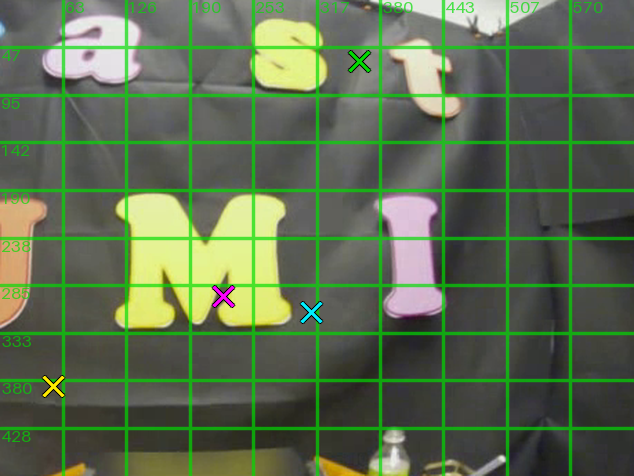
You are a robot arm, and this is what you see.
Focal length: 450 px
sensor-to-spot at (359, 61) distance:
113 cm
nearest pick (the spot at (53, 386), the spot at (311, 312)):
the spot at (53, 386)
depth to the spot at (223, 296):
84 cm
